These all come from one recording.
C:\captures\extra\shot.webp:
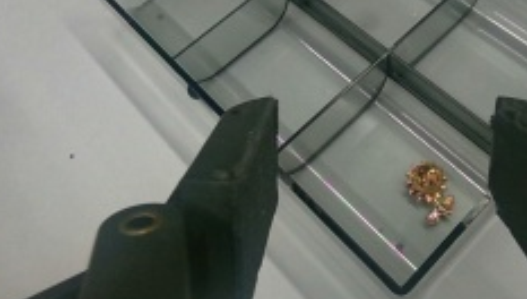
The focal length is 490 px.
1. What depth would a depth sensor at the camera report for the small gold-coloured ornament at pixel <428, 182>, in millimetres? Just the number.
172
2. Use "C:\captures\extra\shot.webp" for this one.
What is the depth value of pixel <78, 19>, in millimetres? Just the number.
250
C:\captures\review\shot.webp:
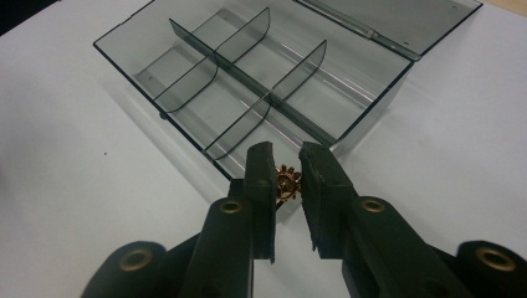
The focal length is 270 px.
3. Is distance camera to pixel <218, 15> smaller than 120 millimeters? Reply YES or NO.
NO.
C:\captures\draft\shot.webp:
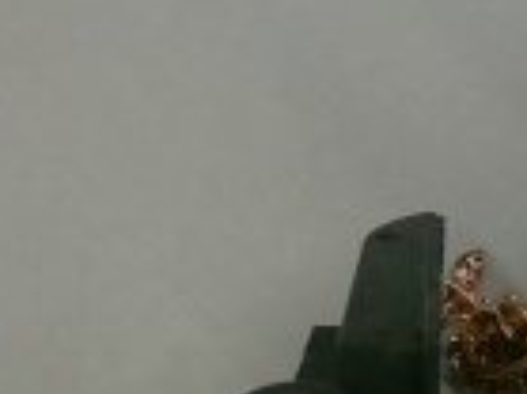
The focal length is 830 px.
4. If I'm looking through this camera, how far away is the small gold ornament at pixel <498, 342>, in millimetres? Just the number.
105
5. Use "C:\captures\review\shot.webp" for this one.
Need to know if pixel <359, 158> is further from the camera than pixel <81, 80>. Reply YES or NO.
NO.
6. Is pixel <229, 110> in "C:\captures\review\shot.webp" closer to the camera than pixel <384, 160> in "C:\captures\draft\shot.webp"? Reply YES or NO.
NO.
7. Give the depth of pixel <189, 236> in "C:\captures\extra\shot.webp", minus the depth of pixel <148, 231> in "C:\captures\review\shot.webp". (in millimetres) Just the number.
-103
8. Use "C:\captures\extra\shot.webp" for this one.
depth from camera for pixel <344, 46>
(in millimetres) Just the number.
205
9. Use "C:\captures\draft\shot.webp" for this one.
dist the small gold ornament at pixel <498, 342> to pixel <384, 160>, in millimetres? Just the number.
34
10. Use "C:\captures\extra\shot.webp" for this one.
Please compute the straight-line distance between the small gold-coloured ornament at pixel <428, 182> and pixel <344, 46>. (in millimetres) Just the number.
69
